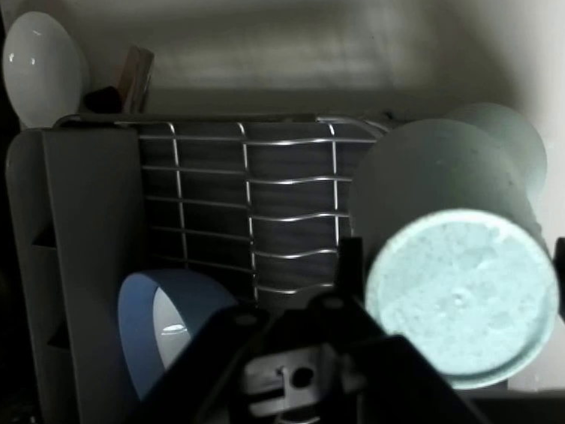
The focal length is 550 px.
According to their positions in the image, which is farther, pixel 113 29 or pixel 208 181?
pixel 113 29

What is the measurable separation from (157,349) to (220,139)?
0.219 metres

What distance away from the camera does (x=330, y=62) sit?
1.572 feet

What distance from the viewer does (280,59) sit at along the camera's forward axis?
1.669 feet

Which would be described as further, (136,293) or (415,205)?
(136,293)

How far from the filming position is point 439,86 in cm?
42.6

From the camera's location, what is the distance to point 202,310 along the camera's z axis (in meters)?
0.448

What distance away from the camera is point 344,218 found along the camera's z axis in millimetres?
447

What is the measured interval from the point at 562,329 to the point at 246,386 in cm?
37.7

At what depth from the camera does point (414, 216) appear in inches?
5.99

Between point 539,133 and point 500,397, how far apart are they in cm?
34.3

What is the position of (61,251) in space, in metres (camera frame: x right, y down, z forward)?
(-0.182, 0.033, 0.490)

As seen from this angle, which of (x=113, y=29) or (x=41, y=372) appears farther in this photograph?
(x=113, y=29)

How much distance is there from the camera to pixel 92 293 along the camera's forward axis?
52.1 centimetres

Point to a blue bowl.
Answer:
[175,323]

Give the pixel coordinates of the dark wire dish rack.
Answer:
[248, 181]

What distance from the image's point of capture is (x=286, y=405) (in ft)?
0.394

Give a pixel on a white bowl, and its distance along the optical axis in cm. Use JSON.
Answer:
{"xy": [40, 67], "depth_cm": 67.1}

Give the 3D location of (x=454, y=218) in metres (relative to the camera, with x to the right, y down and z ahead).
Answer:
(0.047, 0.002, 0.147)

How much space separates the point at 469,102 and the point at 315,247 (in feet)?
0.571
